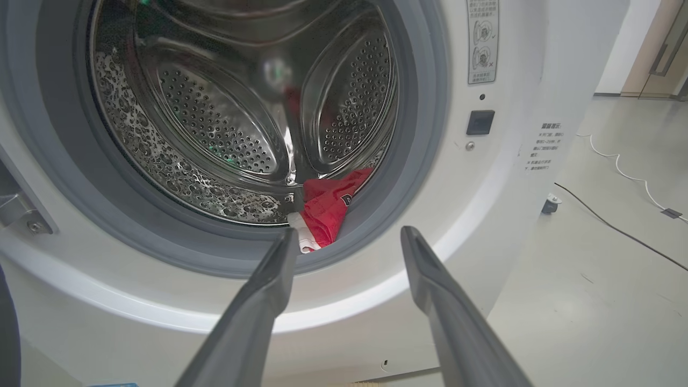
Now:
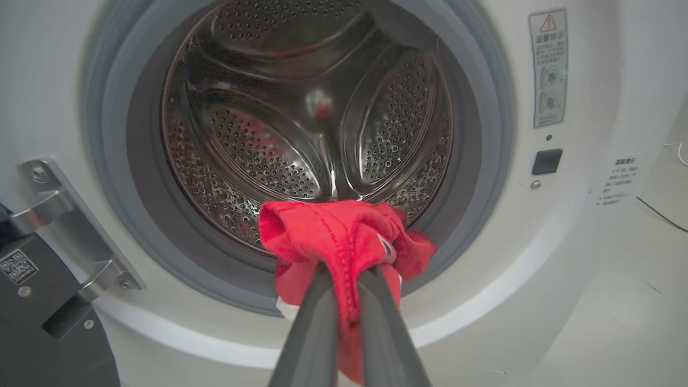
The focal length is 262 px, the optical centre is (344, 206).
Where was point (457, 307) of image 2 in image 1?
[396, 272]
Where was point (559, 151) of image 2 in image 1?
[491, 112]
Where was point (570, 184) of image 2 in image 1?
[501, 148]
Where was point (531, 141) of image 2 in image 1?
[465, 98]
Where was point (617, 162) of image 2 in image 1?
[543, 126]
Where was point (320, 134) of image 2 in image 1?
[279, 107]
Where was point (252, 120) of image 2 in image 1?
[205, 84]
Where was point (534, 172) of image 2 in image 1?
[468, 132]
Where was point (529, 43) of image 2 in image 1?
out of view
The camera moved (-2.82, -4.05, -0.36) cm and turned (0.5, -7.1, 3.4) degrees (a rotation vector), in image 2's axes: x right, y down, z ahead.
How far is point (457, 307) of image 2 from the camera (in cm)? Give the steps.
Same point in image 1: (396, 272)
Lens distortion: small
Without the rotation = (396, 272) rotated by (-0.5, 7.1, -3.4) degrees = (435, 272)
Parallax in y = 272 − 307 = -35 px
Pixels from centre = 272 − 206 = 66 px
Depth = (focal length × move down − pixels from centre × move ahead) ÷ parallax = (262 × (-4.05) − 66 × (-0.36)) ÷ (-35) = (-1061.1 − (-23.76)) ÷ (-35) = -1037.34 ÷ (-35) = 29.6 cm
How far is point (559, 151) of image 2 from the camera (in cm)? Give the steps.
Same point in image 1: (491, 112)
Lens distortion: too large to triangulate
Depth by eye ≈ 20.3 cm
